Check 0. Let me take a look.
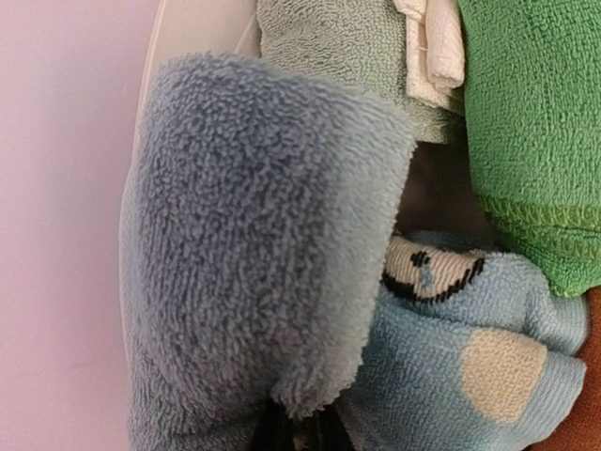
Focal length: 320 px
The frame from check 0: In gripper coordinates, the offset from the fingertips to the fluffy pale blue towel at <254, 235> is 1.1cm left, 5.7cm up and 0.0cm forward.
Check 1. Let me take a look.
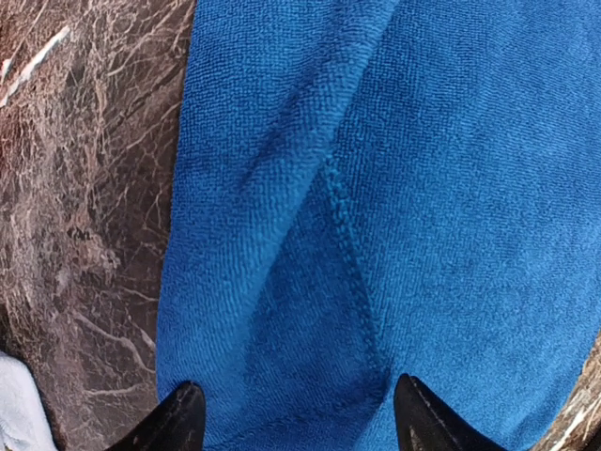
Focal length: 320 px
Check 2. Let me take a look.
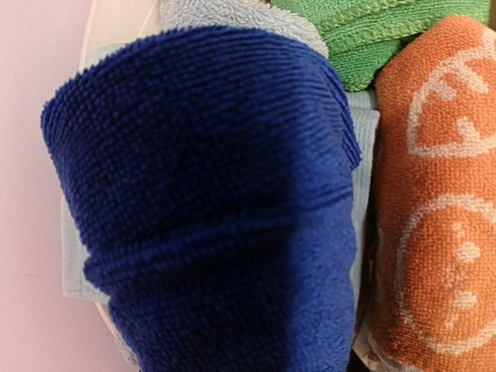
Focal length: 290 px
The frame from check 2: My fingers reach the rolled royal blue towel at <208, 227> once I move 1.2cm left, 5.9cm up and 1.9cm back.
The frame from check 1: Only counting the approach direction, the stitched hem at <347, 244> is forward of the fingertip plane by 1.9cm.
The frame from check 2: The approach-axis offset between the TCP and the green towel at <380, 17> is 4.1cm.
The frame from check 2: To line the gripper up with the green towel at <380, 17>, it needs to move 4.1cm right.
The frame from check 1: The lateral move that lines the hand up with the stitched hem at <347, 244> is 1.3cm right.
